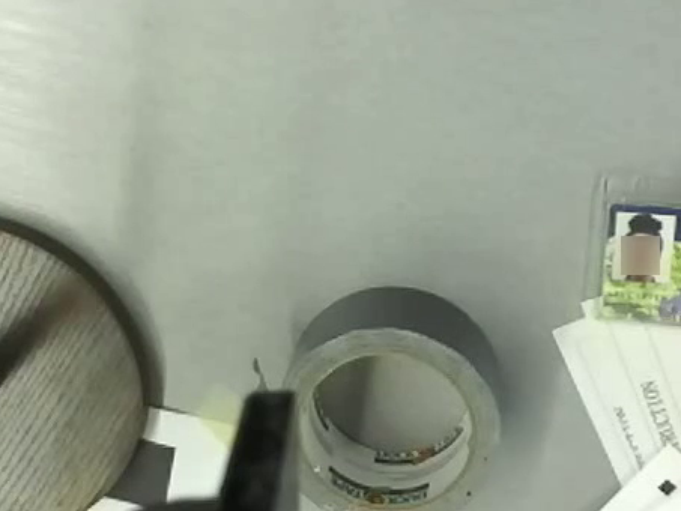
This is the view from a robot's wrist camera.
**Say the depth of the spot at pixel <349, 205>.**
0.513 meters.

**i need the depth for the spot at pixel <29, 140>**
0.521 meters.

**Need depth of the spot at pixel <215, 11> from the camera.**
0.489 meters.

**Tell me the distance from the viewpoint to the spot at pixel <239, 26>.**
0.490 meters.

